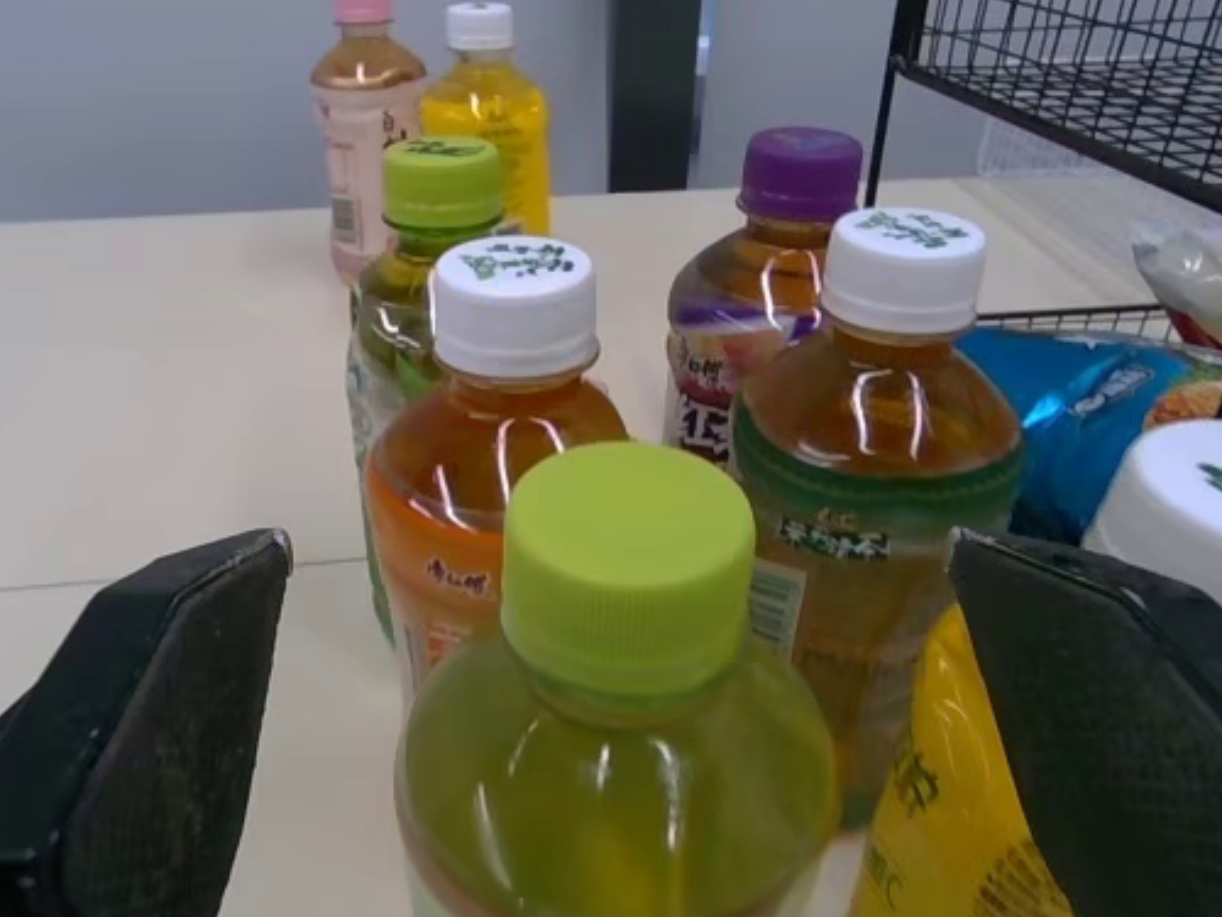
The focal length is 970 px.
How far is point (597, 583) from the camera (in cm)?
10.3
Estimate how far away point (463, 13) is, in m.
0.42
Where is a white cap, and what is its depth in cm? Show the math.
Pixel: (514, 297)
Opposite edges: (431, 306), (595, 306)
Size in the image = 595 - 431 = 164 px
True size ≈ 2.9 cm
Distance = focal length × true size / size in the image = 970 × 2.9 / 164 = 17.2 cm
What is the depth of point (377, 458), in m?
0.20
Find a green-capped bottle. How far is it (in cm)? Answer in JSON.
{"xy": [617, 783], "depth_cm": 11.5}
